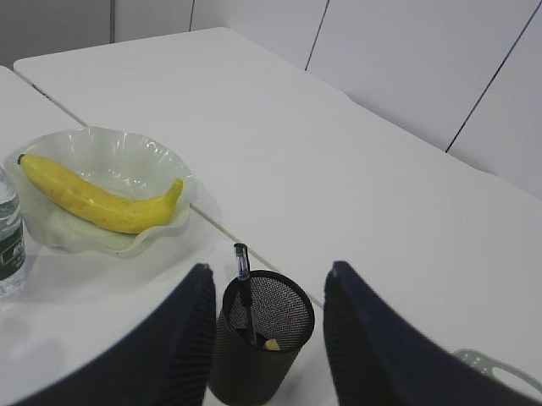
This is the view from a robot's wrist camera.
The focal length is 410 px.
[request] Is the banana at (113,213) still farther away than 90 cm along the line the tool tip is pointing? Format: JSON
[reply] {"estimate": false}
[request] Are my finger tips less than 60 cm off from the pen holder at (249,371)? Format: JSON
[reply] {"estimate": true}
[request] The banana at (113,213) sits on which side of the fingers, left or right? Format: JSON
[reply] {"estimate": "left"}
